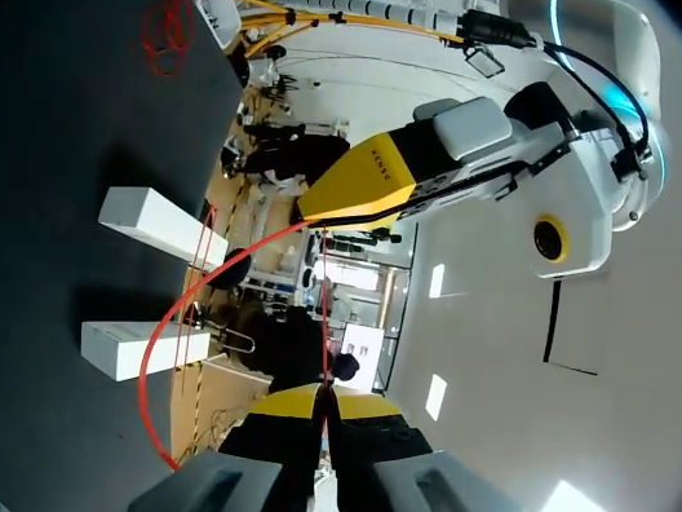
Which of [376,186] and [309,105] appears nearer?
[376,186]

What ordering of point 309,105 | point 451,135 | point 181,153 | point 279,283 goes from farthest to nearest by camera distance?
point 309,105 > point 279,283 > point 181,153 > point 451,135

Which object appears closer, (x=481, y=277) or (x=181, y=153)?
(x=181, y=153)

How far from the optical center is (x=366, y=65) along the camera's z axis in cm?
212.6

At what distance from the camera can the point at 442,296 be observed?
4.293 meters

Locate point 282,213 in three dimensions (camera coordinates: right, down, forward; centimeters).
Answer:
(-81.0, -58.7, 369.1)

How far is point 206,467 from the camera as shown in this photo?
0.040 m

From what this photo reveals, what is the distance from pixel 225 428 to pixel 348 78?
4117 mm

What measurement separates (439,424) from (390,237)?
2.958m

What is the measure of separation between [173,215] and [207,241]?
4.78 inches

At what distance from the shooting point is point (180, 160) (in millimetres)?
483

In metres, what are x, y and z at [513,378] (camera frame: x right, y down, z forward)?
(1.473, 0.999, 1.790)

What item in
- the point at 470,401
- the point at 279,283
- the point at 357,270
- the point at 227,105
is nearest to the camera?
the point at 227,105

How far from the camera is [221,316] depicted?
229.5cm

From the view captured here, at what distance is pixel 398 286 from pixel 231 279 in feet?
16.962

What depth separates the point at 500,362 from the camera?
2073 mm

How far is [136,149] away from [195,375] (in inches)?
85.11

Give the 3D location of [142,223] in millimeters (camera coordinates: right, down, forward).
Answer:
(-271, -49, 300)

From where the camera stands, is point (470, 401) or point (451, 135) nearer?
point (451, 135)

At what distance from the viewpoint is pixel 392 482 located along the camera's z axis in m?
0.042

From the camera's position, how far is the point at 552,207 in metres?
0.113

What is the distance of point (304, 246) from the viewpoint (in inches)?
79.90

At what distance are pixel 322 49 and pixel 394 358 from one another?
19.036 feet
